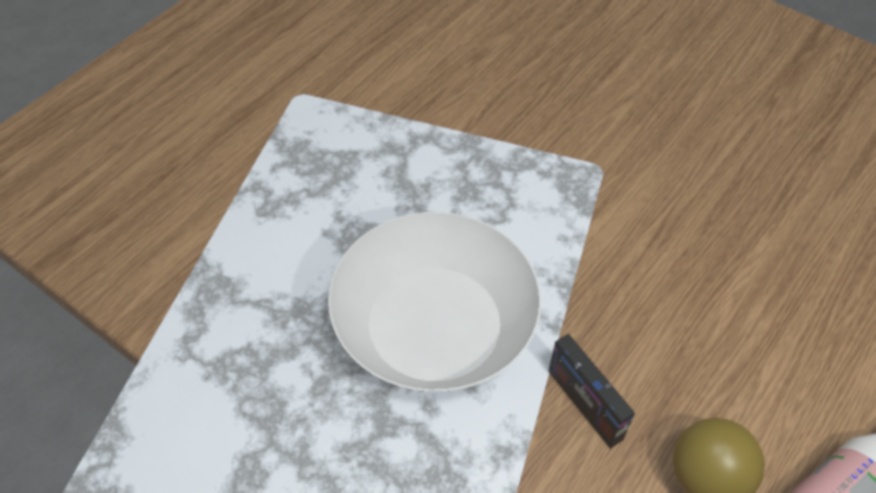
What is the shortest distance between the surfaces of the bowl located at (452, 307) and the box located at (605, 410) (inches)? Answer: 0.7
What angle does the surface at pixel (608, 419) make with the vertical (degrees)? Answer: 0
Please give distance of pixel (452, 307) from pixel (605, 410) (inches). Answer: 6.6
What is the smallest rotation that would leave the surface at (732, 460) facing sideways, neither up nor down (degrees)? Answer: 69
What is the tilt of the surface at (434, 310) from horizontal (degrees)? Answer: 0
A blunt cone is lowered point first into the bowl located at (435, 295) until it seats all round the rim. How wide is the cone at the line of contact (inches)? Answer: 6.8
